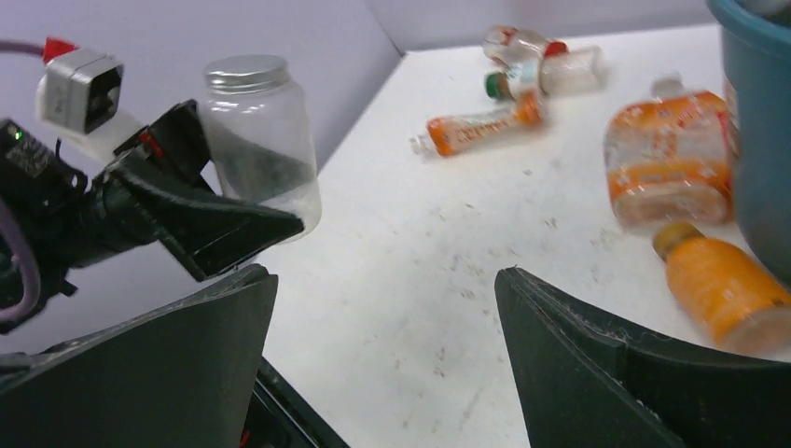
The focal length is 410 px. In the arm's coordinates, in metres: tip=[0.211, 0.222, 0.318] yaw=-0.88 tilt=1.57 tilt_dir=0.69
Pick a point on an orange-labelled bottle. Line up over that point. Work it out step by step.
Orange-labelled bottle: pixel (734, 301)
Spot straight below the gripper: (578, 438)
Offset right in the picture ≈ 0.146 m
Offset up in the picture ≈ 0.066 m
Picture right, in the arm's axes = (cos(yaw), sin(yaw)) = (cos(-0.88), sin(-0.88)) = (0.637, -0.771)
Picture up, in the arm's axes = (-sin(yaw), cos(yaw)) = (0.771, 0.637)
Move = offset right × picture right + offset up × picture up = 0.146 × (0.637, -0.771) + 0.066 × (0.771, 0.637) = (0.144, -0.071) m
Target = tip + move = (0.211, 0.222) + (0.144, -0.071) = (0.355, 0.151) m
Distance to move = √(0.144² + (-0.071)²) = 0.161 m
Lined up before moving (within 0.02 m)? 0.161 ≥ 0.02, so no
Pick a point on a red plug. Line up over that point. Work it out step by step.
Red plug: pixel (59, 47)
Spot straight below the gripper: (578, 438)
Offset right in the picture ≈ -0.168 m
Offset up in the picture ≈ 0.160 m
Picture right, in the arm's axes = (cos(yaw), sin(yaw)) = (cos(-0.88), sin(-0.88)) = (0.637, -0.771)
Picture up, in the arm's axes = (-sin(yaw), cos(yaw)) = (0.771, 0.637)
Move = offset right × picture right + offset up × picture up = -0.168 × (0.637, -0.771) + 0.160 × (0.771, 0.637) = (0.016, 0.231) m
Target = tip + move = (0.211, 0.222) + (0.016, 0.231) = (0.227, 0.453) m
Distance to move = √(0.016² + 0.231²) = 0.232 m
Lined up before moving (within 0.02 m)? 0.232 ≥ 0.02, so no
